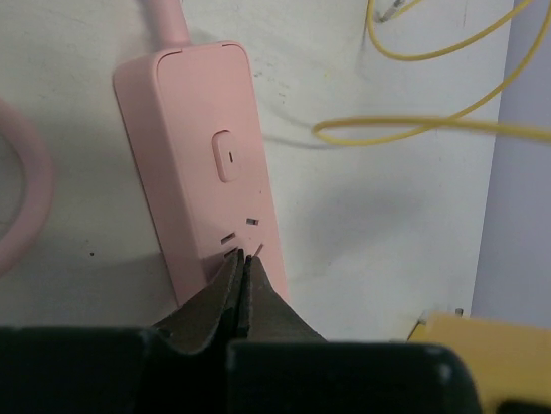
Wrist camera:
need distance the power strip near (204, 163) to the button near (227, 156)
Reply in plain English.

Straight-line distance, the power strip near (204, 163) to the button near (227, 156): 0.010 m.

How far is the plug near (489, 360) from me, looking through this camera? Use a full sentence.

The estimated depth of the plug near (489, 360) from the camera is 0.137 m.

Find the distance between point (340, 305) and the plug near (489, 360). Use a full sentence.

The Euclidean distance from point (340, 305) to the plug near (489, 360) measures 0.151 m.

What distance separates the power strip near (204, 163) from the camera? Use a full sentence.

The photo places the power strip near (204, 163) at a depth of 0.132 m.

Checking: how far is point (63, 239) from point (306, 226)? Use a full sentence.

Between point (63, 239) and point (306, 226), the distance is 0.141 m.

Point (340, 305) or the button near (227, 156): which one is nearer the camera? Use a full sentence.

Of the two, point (340, 305) and the button near (227, 156), the one nearest the camera is the button near (227, 156).

